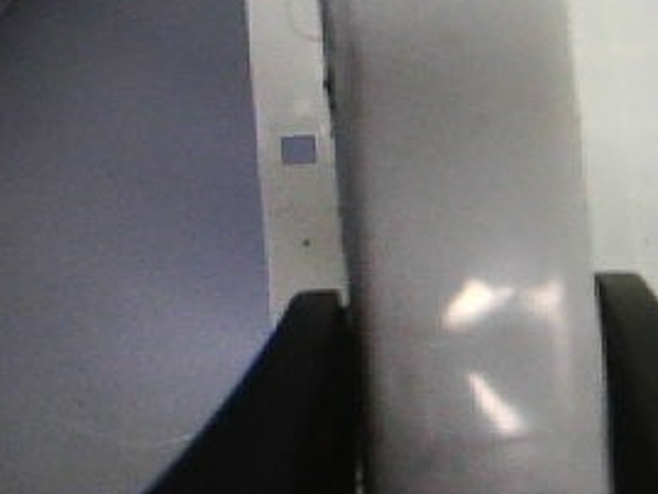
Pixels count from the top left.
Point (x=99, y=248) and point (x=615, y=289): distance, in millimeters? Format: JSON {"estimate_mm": 948}
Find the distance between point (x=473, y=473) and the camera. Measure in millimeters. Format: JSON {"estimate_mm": 92}
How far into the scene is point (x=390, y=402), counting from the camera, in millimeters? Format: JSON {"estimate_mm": 91}
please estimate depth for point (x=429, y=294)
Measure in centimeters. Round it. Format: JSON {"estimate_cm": 9}
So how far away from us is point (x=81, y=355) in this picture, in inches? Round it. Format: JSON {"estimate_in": 41}
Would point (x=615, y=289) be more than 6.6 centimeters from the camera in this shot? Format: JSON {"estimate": true}
